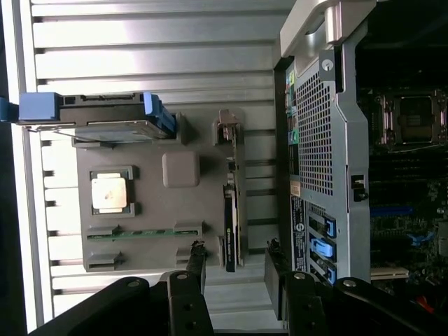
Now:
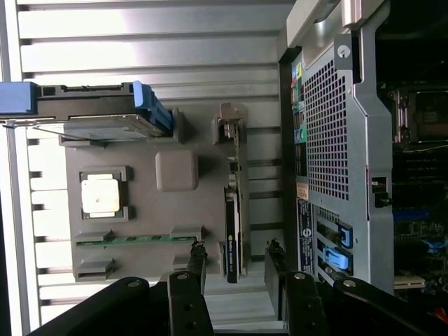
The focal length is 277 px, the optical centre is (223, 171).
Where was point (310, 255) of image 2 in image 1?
[303, 248]
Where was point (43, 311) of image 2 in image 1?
[56, 300]
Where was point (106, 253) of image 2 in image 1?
[114, 246]
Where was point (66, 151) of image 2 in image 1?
[77, 152]
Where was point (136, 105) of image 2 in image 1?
[146, 113]
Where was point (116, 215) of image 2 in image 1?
[123, 211]
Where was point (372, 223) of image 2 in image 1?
[351, 215]
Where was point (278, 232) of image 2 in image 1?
[274, 227]
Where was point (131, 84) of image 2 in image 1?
[141, 94]
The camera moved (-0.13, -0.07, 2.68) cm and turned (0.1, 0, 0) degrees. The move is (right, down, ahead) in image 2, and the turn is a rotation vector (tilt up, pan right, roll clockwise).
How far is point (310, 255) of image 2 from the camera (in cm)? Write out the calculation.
In image 1: (303, 248)
Lens distortion: small
Corrected for the turn = (303, 248) rotated by (-0.1, 0, 0) degrees = (303, 249)
Disparity in x = 303 - 310 = -7 px, too small to triangulate
Estimated depth ≈ 33.0 cm
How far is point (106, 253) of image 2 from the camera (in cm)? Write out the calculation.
In image 1: (114, 246)
Lens distortion: small
Corrected for the turn = (114, 246) rotated by (-0.1, 0, 0) degrees = (114, 247)
Disparity in x = 114 - 106 = 8 px, too small to triangulate
Estimated depth ≈ 33.2 cm
